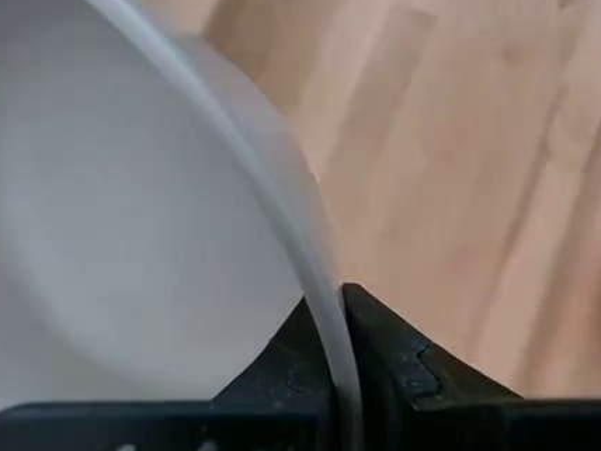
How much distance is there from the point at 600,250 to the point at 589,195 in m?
0.053

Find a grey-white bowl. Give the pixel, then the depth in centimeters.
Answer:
(62, 224), 15.0 centimeters

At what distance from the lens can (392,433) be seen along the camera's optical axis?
0.225 feet

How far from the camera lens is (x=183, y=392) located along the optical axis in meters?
0.157

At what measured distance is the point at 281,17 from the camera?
18.51 inches

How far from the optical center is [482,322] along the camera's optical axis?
0.417 meters

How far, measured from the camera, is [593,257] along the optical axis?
422 millimetres

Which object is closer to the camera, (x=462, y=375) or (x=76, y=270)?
(x=462, y=375)

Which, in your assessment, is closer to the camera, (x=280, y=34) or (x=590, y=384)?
(x=590, y=384)

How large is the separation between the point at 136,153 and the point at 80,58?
0.093 ft

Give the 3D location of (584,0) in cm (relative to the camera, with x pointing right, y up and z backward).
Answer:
(29.2, 23.1, -46.2)

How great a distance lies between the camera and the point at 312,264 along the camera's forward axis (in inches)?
2.97

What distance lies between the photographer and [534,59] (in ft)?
1.491

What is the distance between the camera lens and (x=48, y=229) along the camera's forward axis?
15.2cm

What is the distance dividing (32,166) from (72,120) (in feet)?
0.079

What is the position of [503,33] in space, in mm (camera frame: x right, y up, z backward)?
(206, 196, -460)

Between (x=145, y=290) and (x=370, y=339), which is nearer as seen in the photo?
(x=370, y=339)
